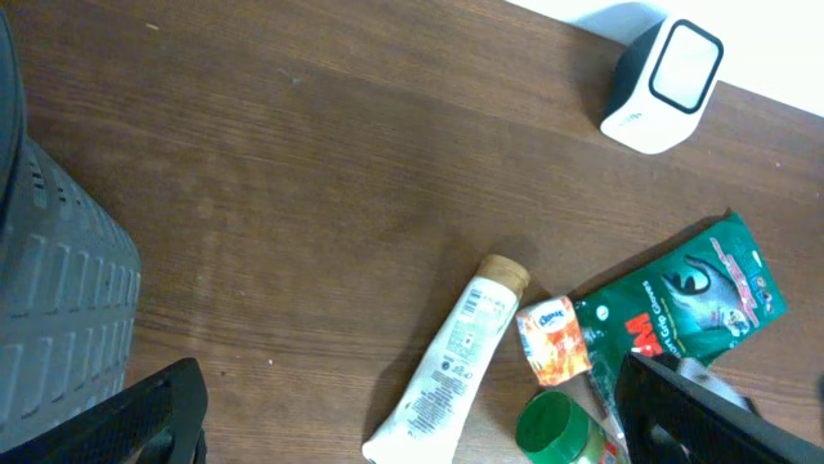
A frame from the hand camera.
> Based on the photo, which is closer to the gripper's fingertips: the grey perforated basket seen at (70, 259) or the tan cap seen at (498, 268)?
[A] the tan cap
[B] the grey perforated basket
B
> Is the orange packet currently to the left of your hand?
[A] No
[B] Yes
A
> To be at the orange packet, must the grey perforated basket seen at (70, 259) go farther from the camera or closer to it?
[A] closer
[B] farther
B
